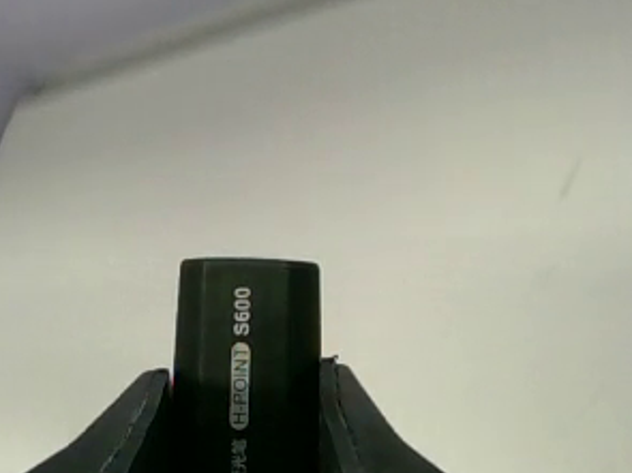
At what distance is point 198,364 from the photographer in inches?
5.34

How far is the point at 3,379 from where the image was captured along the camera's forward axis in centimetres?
67.8

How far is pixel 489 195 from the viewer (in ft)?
1.561

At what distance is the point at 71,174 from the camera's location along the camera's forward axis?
0.771m

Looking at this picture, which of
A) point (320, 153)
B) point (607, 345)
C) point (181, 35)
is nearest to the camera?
point (607, 345)

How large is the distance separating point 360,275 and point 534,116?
5.23 inches

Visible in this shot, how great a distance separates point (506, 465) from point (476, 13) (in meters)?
0.297

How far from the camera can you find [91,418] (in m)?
0.587

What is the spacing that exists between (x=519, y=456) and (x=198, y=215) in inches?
12.64

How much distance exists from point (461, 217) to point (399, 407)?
11.3cm

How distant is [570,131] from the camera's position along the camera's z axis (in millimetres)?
465

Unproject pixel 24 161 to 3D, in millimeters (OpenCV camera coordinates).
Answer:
(-295, -76, 848)

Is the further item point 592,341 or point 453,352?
point 453,352

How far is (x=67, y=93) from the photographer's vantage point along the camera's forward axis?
86.1 centimetres

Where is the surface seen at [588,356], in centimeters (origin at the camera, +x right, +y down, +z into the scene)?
(12.6, 5.6, 39.5)

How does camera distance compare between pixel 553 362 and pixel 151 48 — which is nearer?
pixel 553 362

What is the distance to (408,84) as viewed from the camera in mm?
559

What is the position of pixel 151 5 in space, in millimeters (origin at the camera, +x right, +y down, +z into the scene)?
(-148, -206, 758)

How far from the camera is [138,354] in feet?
1.937

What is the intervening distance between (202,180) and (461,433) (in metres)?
0.313

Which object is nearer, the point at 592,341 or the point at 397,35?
the point at 592,341

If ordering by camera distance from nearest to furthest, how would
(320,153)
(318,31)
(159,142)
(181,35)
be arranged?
(320,153), (318,31), (159,142), (181,35)
